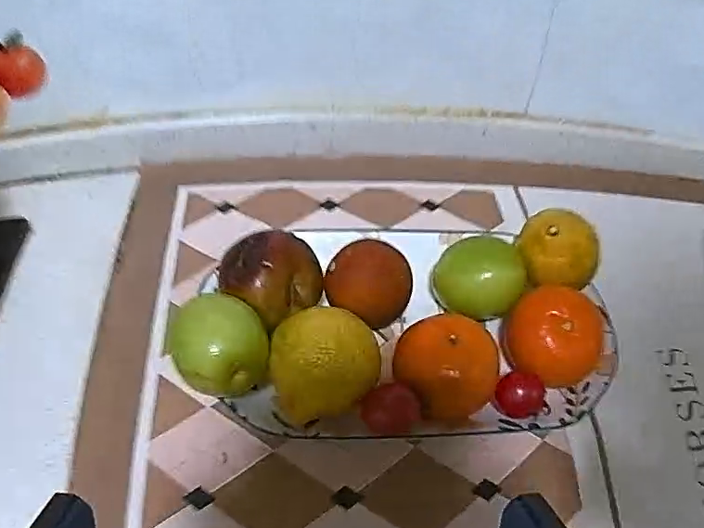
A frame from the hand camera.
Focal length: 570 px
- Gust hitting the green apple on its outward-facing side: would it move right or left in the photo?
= right
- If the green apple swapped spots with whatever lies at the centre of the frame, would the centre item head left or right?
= left
